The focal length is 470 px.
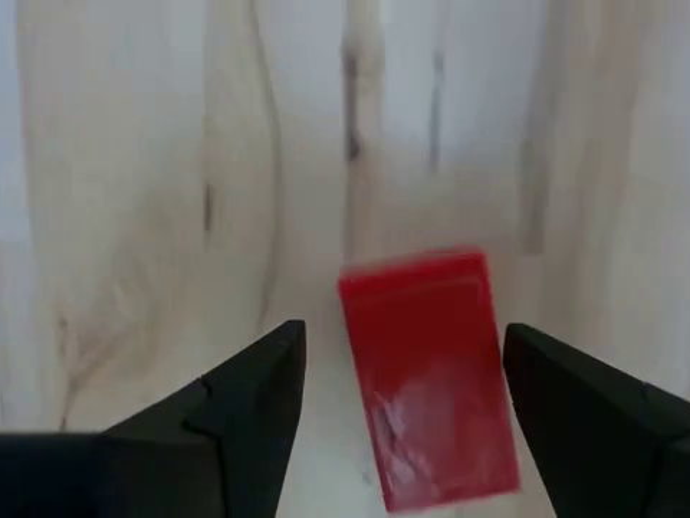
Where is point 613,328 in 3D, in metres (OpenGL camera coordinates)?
(0.074, -0.019, -0.125)

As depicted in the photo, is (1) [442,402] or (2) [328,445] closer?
(1) [442,402]

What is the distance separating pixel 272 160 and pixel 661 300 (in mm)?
111

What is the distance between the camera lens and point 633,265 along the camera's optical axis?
12.2 centimetres

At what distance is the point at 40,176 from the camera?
121mm

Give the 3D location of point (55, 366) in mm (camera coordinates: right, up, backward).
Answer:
(-78, -29, -127)

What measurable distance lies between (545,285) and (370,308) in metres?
0.05

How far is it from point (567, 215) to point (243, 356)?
3.54 inches

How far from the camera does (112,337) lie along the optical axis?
0.13 m

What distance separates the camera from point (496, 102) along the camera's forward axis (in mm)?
118

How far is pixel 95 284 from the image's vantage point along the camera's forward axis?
0.12 m

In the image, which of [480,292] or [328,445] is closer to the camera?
[480,292]

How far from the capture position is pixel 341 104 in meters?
0.12

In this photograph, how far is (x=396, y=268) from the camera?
0.12m

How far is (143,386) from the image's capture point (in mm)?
128

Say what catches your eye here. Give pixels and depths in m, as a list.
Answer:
- red oblong block (429, 371): 0.107 m

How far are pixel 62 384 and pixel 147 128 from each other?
0.237ft
